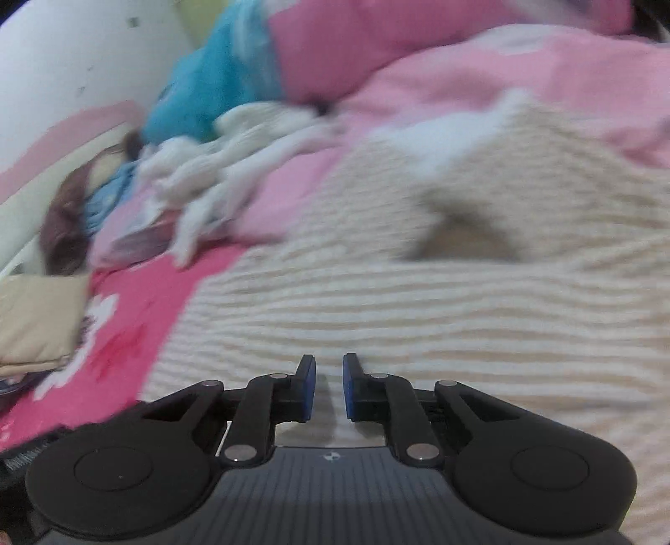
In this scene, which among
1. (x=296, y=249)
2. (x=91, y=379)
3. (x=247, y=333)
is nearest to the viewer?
(x=247, y=333)

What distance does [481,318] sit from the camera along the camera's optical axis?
0.132 m

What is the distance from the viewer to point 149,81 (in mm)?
1131

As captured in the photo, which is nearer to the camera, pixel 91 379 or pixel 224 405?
pixel 224 405

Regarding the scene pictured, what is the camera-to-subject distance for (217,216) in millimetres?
368

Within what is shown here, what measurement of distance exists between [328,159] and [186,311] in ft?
0.678

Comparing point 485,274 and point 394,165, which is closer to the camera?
point 485,274

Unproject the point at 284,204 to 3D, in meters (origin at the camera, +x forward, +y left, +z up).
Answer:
(0.278, 0.046, 0.078)

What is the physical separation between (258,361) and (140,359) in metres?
0.172

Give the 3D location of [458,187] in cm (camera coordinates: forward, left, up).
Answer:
(16.8, -7.3, 6.0)

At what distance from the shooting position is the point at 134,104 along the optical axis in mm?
1060

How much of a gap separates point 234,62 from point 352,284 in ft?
1.487

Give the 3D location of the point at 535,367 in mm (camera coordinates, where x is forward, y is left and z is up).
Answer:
(104, -80, -31)

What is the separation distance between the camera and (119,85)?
0.976 m

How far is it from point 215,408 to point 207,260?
0.308 m

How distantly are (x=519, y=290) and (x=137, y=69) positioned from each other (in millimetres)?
1798

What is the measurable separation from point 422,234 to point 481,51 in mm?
237

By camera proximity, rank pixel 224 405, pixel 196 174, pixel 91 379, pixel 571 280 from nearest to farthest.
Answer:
pixel 224 405, pixel 571 280, pixel 91 379, pixel 196 174

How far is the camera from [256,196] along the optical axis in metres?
0.307

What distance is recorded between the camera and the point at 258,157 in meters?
0.312

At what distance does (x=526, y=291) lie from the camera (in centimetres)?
13.2

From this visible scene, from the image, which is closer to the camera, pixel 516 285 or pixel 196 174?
pixel 516 285

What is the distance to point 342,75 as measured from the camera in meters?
0.379
